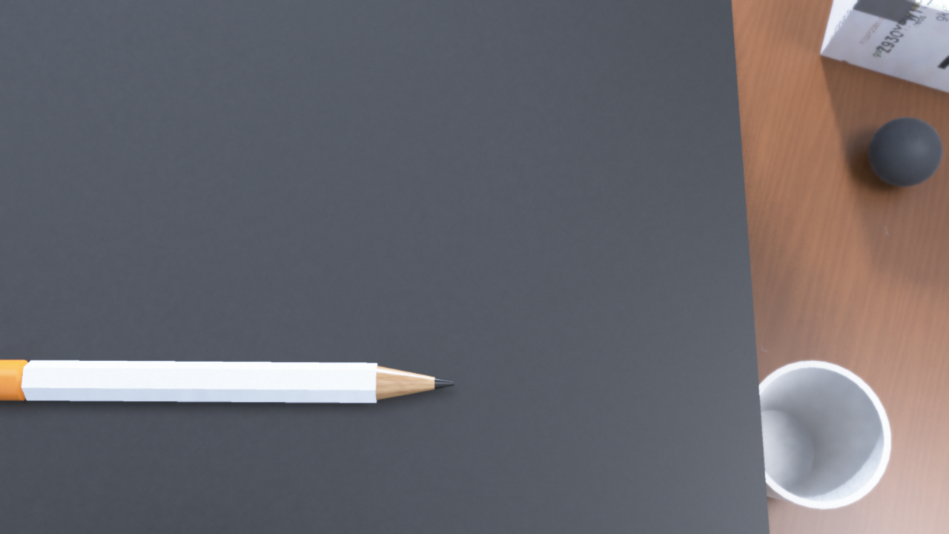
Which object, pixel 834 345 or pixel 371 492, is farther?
pixel 834 345

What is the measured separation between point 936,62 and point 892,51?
0.026 m

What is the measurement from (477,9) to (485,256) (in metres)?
0.056

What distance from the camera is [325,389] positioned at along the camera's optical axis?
21.0 cm

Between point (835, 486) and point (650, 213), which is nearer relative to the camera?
point (650, 213)

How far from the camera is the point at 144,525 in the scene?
0.687 feet

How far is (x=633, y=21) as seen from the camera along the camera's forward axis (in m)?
0.241

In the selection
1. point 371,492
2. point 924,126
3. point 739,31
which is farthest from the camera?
point 739,31

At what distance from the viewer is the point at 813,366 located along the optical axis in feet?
1.783

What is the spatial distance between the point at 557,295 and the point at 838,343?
1.463 feet

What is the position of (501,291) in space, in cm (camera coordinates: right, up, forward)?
(0.5, -0.5, 22.4)

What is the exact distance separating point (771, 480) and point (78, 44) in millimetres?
398

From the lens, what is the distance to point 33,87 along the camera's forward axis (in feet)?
0.764

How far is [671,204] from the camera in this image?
0.230 m

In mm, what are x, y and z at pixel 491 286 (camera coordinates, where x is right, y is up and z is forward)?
(4, -4, 224)

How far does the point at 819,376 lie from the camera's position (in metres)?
0.554

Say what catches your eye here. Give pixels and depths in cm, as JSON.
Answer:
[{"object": "pencil", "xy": [207, 381], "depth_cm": 21.0}, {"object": "cup", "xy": [821, 435], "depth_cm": 59.5}]

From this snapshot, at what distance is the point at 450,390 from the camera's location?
0.715 ft
